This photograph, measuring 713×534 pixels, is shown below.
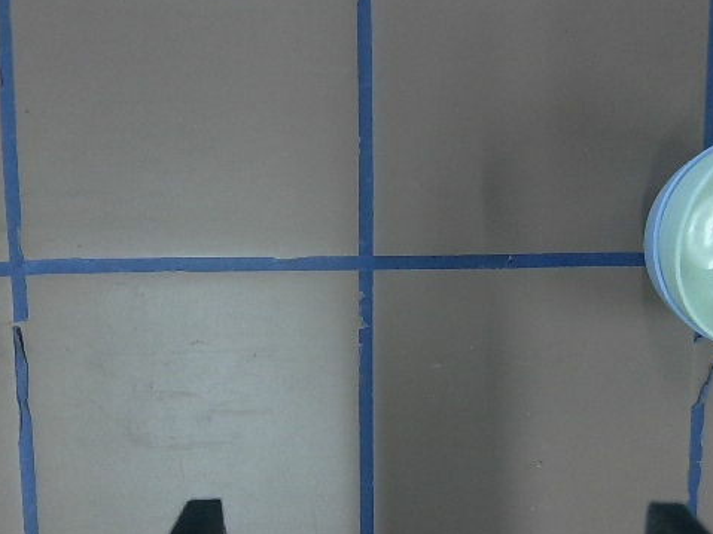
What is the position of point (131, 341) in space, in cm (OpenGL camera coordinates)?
(-16.0, -5.3, -48.9)

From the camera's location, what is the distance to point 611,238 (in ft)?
1.616

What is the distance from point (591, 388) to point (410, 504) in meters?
0.157

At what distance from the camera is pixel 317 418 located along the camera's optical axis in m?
0.495

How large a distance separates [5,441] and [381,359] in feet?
0.912

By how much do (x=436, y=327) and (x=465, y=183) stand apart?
10.4 cm

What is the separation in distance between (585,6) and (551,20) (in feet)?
0.082

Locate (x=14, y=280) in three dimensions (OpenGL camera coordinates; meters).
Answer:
(-0.241, -0.010, -0.485)

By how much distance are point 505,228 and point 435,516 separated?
0.712 ft

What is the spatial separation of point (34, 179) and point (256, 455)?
24.9 centimetres

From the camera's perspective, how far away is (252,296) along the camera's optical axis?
48.9 centimetres

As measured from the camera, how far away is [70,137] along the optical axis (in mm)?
480

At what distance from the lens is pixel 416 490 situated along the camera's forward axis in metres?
0.500

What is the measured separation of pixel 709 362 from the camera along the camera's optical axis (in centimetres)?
50.0

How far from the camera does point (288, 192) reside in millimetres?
485

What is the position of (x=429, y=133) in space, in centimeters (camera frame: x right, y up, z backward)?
(5.1, 9.3, -48.4)

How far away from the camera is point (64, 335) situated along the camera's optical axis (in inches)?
19.21

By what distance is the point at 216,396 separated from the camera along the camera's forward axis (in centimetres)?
49.2
